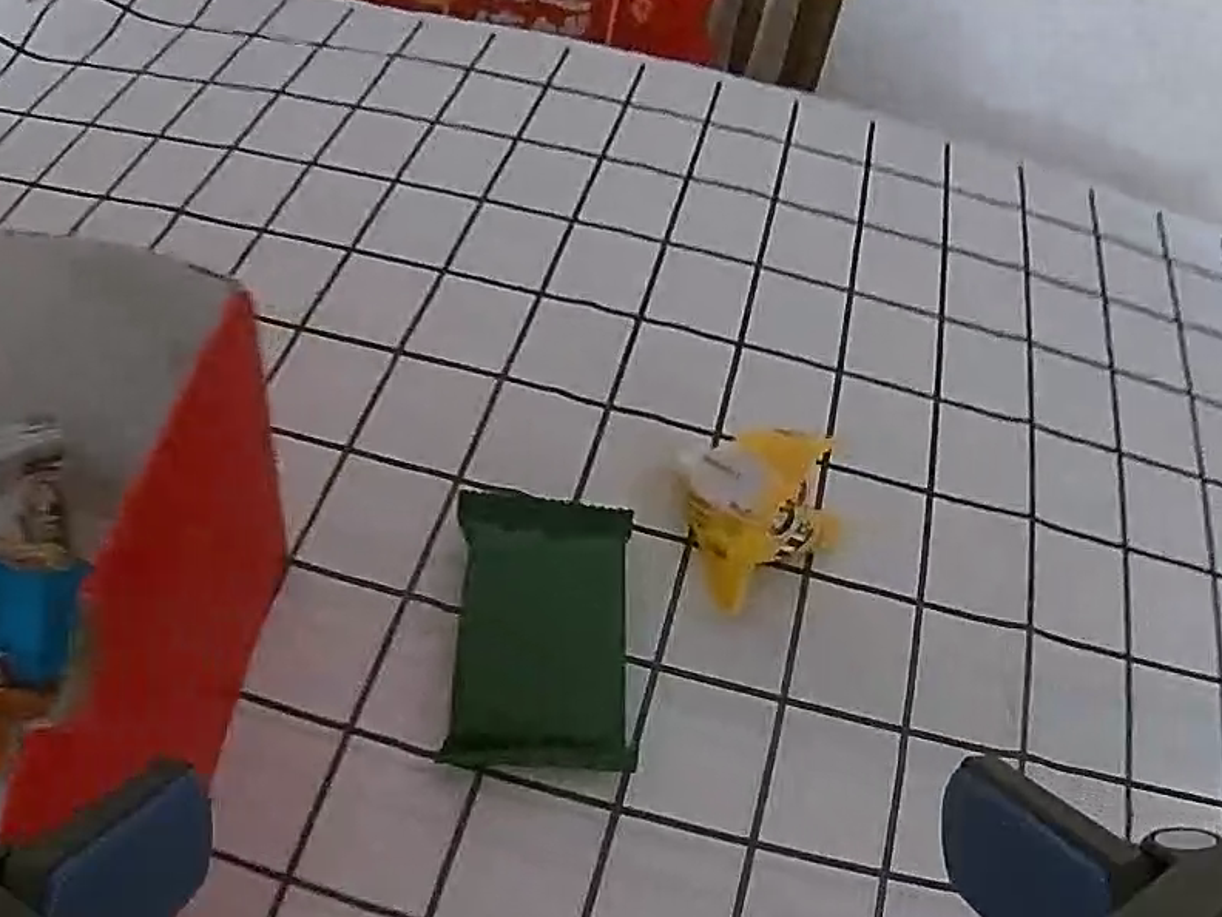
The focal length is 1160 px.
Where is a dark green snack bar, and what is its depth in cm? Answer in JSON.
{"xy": [543, 588], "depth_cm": 33.1}
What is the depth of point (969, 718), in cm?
32.7
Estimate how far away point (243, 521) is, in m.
0.287
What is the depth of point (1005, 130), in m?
1.137
